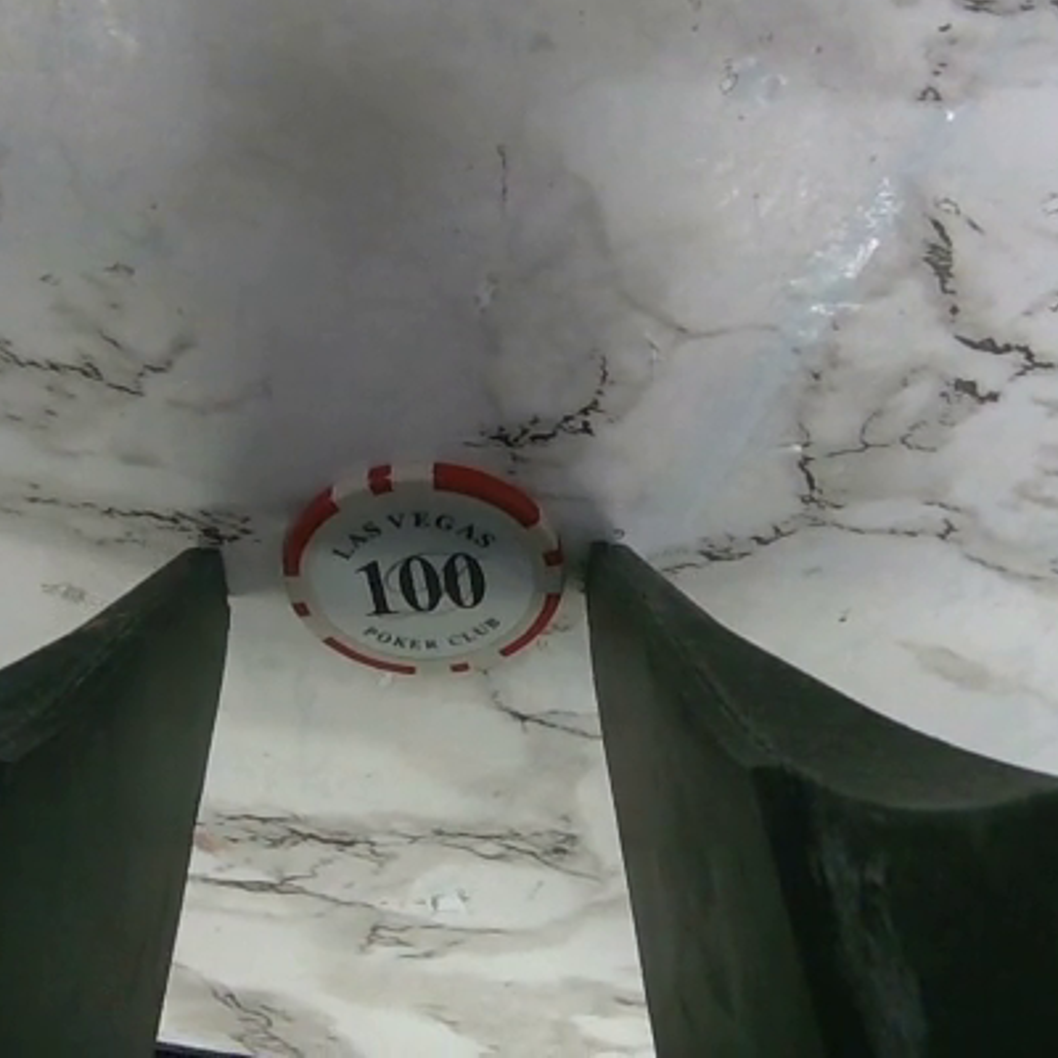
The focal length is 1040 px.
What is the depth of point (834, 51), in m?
0.106
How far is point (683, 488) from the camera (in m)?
0.142
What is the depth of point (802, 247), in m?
0.120
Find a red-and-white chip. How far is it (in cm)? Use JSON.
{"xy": [421, 567], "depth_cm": 14.9}
